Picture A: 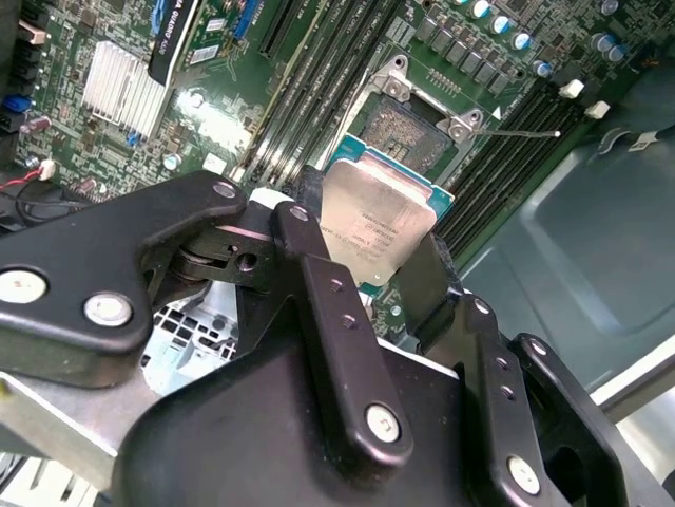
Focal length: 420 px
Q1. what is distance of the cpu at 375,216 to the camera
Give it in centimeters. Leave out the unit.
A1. 14.6

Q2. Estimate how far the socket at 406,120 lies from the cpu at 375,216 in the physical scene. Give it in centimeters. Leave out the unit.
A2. 12.9

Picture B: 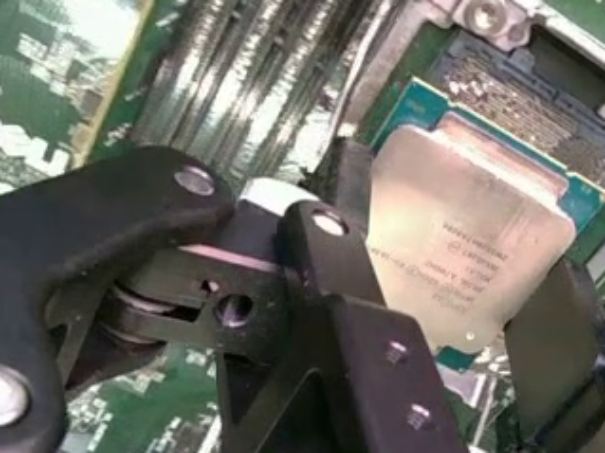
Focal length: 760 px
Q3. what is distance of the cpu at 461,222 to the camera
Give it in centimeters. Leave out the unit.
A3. 14.4

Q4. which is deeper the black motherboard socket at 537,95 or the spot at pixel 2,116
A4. spot at pixel 2,116

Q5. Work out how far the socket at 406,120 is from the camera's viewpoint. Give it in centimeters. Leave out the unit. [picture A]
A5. 25.3

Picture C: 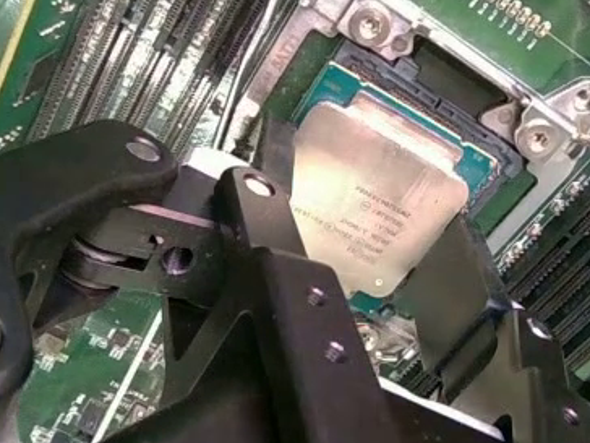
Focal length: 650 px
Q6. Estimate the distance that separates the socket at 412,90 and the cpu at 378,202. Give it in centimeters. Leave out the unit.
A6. 2.6

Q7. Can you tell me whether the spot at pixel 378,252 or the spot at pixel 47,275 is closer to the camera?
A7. spot at pixel 47,275

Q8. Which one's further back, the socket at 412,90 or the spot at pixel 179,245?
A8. socket at 412,90

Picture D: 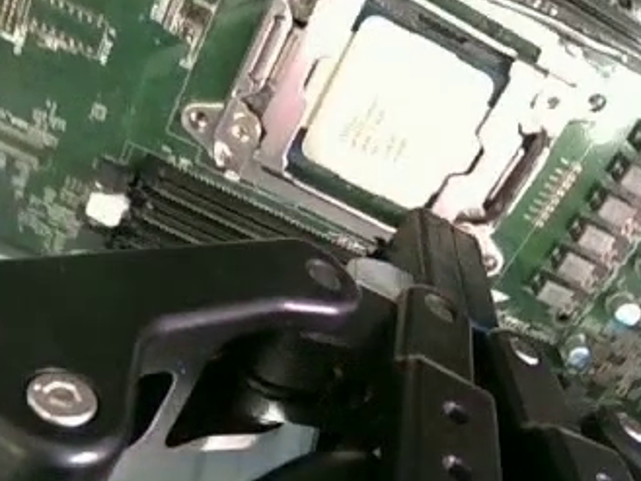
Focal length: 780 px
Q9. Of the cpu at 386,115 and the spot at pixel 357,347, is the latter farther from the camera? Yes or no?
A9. no

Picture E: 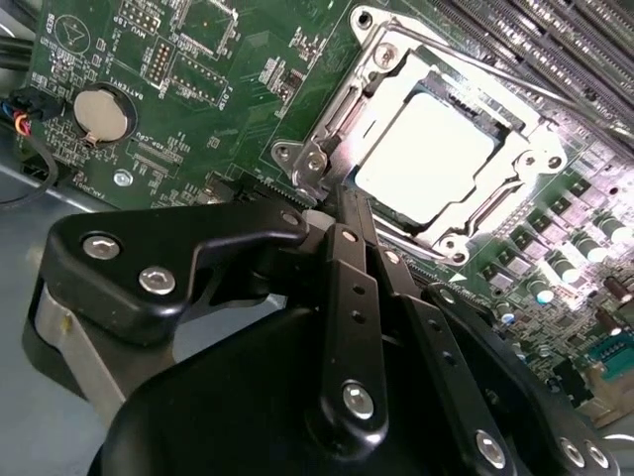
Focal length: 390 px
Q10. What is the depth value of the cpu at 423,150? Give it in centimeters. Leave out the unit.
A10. 14.8

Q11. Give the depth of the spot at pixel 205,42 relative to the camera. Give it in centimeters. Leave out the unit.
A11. 13.8

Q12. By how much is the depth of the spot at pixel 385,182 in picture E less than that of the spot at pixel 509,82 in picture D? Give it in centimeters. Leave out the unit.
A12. 4.7

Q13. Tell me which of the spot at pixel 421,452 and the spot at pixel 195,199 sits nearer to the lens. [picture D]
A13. spot at pixel 421,452

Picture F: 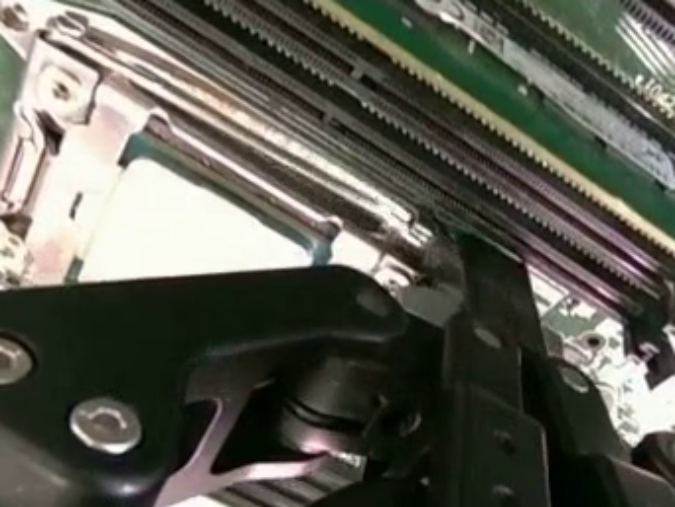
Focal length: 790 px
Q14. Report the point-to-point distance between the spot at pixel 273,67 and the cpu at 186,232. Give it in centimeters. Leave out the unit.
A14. 3.8

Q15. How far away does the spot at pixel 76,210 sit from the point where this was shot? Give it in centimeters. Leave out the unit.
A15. 16.2

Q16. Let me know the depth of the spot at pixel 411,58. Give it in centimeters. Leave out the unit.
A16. 9.8

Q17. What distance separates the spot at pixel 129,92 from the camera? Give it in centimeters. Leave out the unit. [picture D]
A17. 22.0

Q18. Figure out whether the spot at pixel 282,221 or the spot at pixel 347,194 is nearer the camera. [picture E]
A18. spot at pixel 282,221

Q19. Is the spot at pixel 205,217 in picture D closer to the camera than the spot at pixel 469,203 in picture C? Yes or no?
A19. no

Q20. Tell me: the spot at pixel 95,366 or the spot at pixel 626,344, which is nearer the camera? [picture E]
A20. spot at pixel 95,366

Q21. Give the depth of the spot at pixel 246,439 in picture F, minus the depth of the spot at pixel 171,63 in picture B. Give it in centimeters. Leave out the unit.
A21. -6.6

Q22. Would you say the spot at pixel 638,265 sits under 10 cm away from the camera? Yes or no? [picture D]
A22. no

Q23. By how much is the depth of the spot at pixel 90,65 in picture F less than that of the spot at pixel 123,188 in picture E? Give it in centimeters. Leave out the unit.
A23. 2.7

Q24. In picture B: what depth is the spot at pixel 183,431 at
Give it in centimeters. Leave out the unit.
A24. 22.7

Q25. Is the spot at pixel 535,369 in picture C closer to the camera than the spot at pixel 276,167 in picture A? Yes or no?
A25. yes

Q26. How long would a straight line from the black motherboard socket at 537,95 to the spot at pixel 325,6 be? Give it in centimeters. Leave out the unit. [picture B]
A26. 5.0

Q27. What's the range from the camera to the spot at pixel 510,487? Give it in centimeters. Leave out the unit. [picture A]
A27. 6.2

